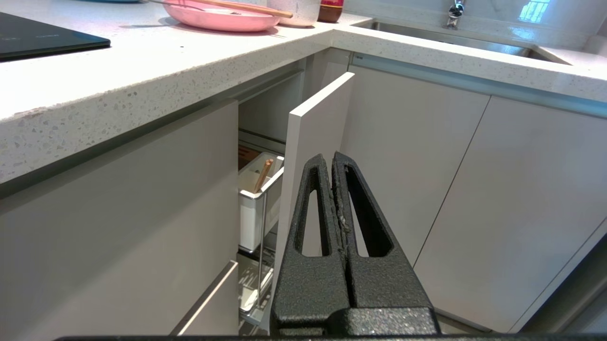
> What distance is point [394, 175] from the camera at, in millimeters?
816
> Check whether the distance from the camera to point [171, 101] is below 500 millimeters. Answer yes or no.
Yes.
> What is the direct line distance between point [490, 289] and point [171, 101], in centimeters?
95.2
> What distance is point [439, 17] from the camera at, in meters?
1.099
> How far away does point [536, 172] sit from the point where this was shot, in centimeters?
67.4
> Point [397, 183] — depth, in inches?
32.3
